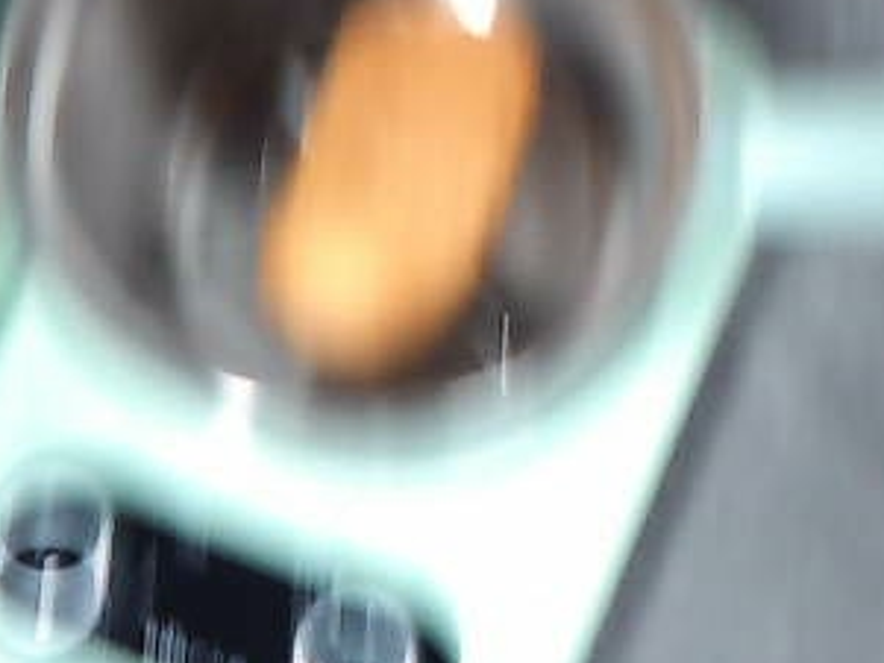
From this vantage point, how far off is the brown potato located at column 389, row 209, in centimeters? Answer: Maybe 29.2 cm.
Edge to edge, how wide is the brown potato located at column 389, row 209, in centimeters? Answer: roughly 4.8 cm
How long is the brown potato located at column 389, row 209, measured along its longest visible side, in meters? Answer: Somewhere around 0.086 m.
